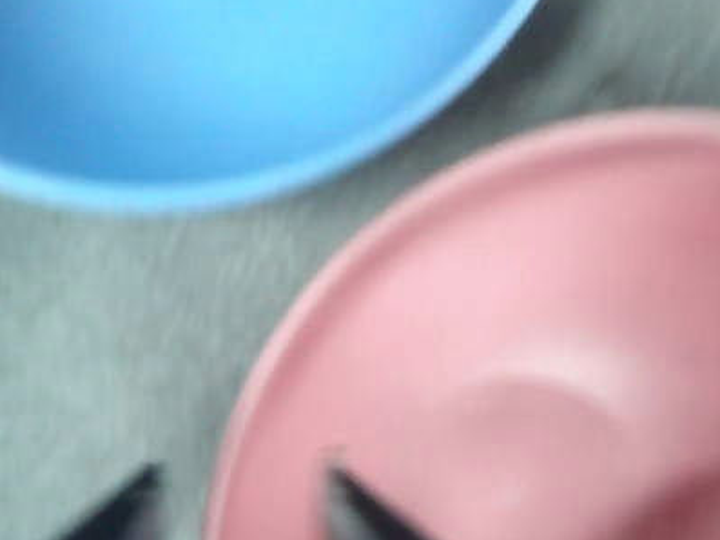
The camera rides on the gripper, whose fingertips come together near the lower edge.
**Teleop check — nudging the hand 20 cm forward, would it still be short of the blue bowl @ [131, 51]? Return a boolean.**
False

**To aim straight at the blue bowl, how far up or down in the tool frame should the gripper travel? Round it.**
Up: 6 cm

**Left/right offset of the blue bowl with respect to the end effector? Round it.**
Left: 3 cm

